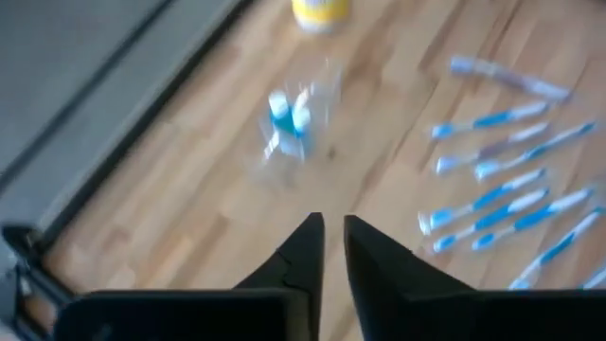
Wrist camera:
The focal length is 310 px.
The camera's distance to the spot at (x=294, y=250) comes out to 0.077 m.
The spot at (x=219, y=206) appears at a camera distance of 0.448 m.
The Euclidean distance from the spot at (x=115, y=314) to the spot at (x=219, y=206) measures 0.427 m.
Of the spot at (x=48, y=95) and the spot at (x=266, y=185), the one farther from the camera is the spot at (x=48, y=95).
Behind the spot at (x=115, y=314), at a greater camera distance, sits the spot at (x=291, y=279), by 0.027 m.
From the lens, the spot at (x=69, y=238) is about 0.447 m away.
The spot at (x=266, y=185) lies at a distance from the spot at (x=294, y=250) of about 0.381 m.
